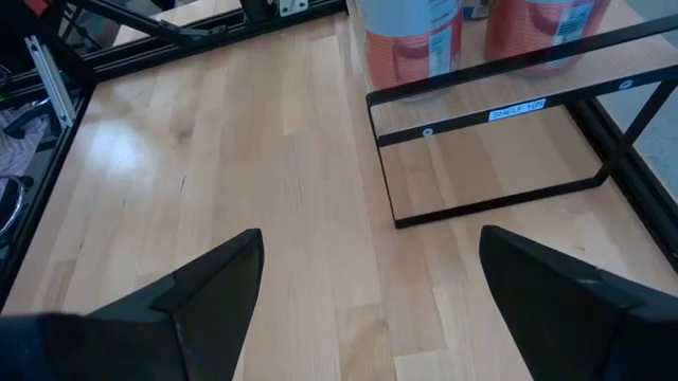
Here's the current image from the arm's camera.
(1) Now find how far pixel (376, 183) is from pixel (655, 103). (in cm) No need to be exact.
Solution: Around 24 centimetres.
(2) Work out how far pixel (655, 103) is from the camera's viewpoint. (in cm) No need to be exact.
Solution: Around 24 centimetres.
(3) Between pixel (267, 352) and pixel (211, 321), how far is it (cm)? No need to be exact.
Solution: Around 28 centimetres.
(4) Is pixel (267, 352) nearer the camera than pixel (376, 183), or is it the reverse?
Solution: Pixel (267, 352).
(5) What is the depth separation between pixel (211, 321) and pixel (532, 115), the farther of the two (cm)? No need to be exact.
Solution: Around 32 centimetres.
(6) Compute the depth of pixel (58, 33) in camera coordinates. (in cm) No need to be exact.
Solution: Around 60 centimetres.
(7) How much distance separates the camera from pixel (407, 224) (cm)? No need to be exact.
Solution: Around 35 centimetres.
